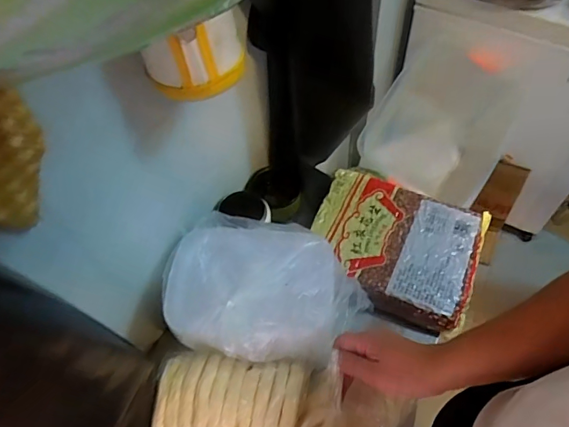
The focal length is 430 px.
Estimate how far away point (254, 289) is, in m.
0.54
